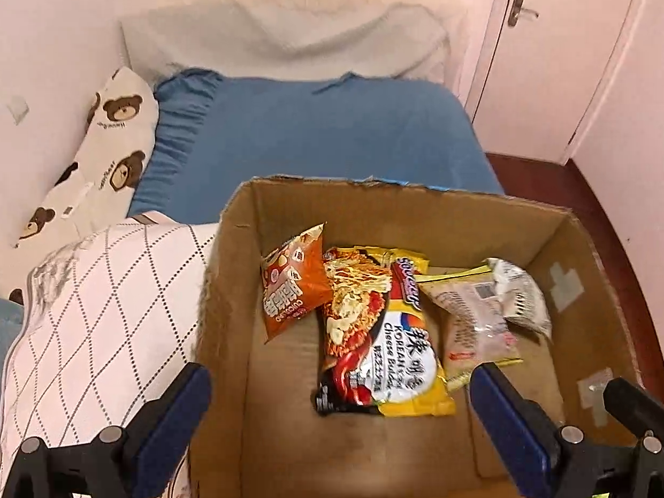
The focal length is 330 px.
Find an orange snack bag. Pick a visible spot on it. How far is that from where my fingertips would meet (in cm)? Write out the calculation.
Where the fingertips would meet: at (337, 355), depth: about 13.1 cm
Orange snack bag: at (291, 282), depth: about 24.7 cm
Ahead = object depth - fingertip depth = 24.7 - 13.1 = 11.6 cm
Right of the fingertips: about -3.5 cm
Down from the fingertips: about -2.5 cm
Distance = sqrt(ahead^2 + right^2 + down^2) = sqrt(11.6^2 + (-3.5)^2 + (-2.5)^2) = 12.4 cm
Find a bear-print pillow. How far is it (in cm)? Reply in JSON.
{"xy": [117, 143], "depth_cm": 89.3}
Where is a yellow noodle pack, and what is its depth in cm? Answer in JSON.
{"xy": [380, 335], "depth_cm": 25.4}
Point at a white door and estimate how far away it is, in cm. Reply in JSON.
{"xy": [567, 30], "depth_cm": 97.3}
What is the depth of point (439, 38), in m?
1.104
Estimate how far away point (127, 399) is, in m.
0.245
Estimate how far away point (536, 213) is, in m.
0.277
